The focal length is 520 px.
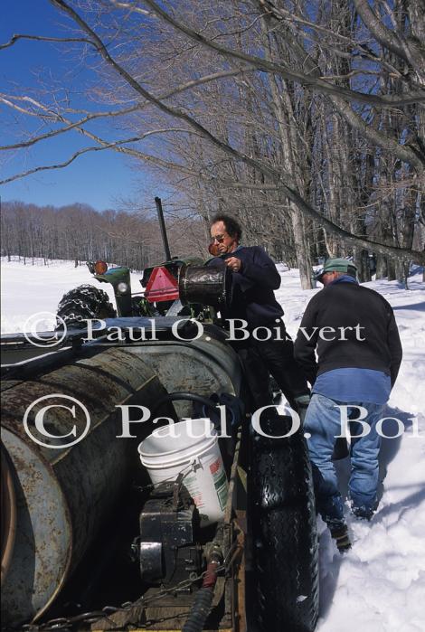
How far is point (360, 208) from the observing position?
11.2m

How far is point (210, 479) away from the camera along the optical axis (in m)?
2.42

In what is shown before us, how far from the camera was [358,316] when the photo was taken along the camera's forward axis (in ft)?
12.5

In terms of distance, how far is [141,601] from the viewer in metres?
2.04

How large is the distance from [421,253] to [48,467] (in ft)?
27.2

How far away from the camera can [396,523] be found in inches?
142

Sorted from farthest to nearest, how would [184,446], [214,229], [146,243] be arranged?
[146,243], [214,229], [184,446]

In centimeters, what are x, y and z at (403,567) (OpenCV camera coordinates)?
(116, 152, 316)

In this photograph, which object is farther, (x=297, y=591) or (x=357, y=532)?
(x=357, y=532)

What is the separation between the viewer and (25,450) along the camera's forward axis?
6.18 feet

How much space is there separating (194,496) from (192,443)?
26cm

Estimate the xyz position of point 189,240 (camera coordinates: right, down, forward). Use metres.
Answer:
(-1.27, -4.18, 28.73)

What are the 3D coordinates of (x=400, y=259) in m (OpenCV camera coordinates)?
(3.31, -0.99, 9.20)

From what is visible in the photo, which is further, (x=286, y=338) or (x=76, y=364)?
(x=286, y=338)

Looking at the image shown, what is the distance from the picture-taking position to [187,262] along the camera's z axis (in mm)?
5359

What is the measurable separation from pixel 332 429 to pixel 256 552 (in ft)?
4.16

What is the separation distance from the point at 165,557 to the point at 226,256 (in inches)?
108

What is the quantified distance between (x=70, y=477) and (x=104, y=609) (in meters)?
0.52

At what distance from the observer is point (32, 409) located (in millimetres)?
2035

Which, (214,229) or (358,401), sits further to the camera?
(214,229)

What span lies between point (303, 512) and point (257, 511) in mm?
244

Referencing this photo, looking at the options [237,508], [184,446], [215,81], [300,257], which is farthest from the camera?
[300,257]

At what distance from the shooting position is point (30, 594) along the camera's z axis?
1933mm
